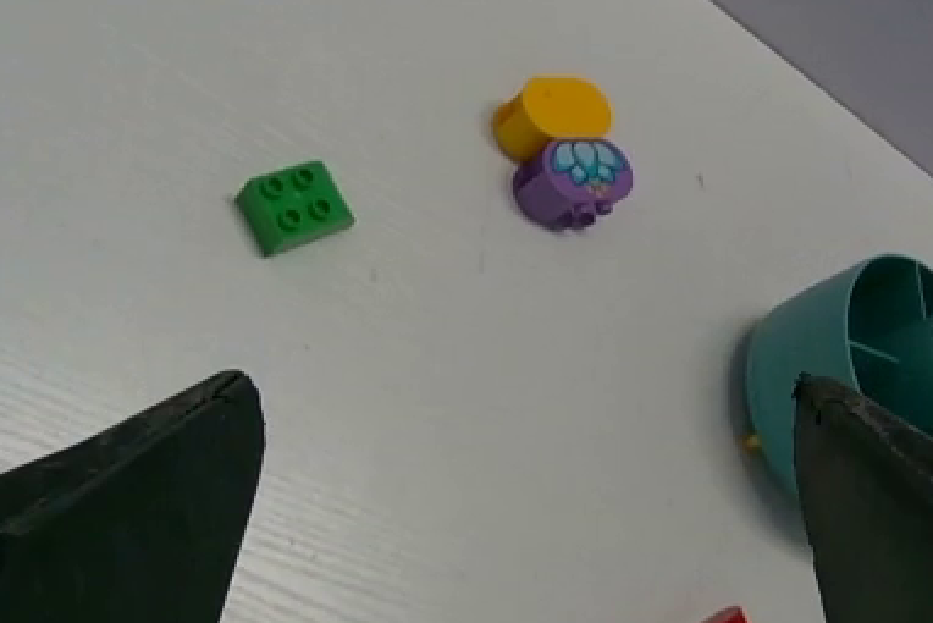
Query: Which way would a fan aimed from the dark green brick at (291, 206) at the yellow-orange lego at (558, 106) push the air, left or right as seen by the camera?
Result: right
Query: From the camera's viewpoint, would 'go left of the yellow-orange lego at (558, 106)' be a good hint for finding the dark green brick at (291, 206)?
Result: yes
